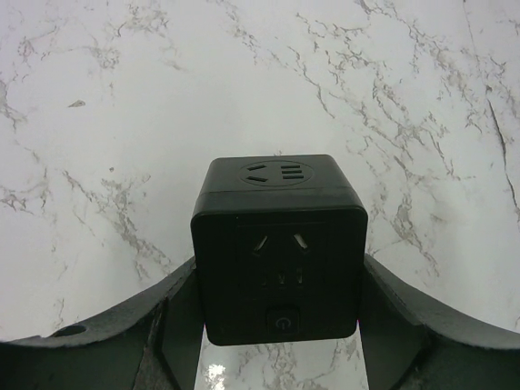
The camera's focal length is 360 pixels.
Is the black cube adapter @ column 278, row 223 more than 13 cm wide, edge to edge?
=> No
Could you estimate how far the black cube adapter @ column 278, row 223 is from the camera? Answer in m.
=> 0.116 m
